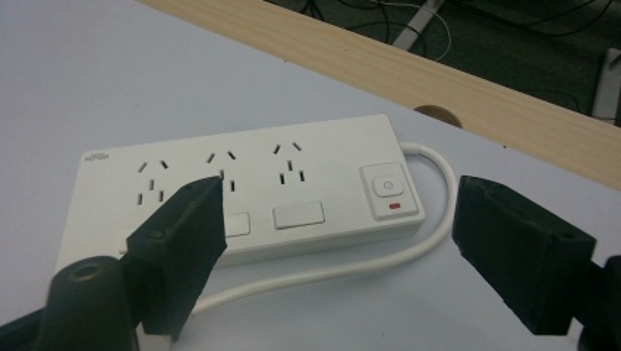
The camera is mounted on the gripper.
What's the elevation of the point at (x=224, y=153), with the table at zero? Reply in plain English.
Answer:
Measured up from the table, the point at (x=224, y=153) is at 2.4 centimetres.
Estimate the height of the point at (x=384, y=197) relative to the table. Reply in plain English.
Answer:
Relative to the table, the height of the point at (x=384, y=197) is 2.6 centimetres.
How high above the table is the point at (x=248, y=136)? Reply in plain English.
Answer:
The point at (x=248, y=136) is 2.5 centimetres above the table.
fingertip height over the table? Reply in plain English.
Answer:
The fingertips are 10.1 centimetres off the table.
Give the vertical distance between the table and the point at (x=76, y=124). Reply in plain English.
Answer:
Relative to the table, the height of the point at (x=76, y=124) is 0.0 centimetres.
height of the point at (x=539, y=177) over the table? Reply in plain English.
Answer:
The point at (x=539, y=177) is 0.0 centimetres above the table.
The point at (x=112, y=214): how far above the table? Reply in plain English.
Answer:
Relative to the table, the height of the point at (x=112, y=214) is 2.4 centimetres.
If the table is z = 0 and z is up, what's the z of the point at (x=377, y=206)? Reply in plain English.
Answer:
Relative to the table, the height of the point at (x=377, y=206) is 2.6 centimetres.
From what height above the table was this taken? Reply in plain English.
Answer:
The lens's height over the table is 20.1 centimetres.
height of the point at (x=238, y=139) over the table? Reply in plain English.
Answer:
Measured up from the table, the point at (x=238, y=139) is at 2.5 centimetres.
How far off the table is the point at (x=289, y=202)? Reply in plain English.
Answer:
Relative to the table, the height of the point at (x=289, y=202) is 2.5 centimetres.
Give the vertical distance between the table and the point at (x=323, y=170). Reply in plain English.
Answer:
The point at (x=323, y=170) is 2.4 centimetres above the table.
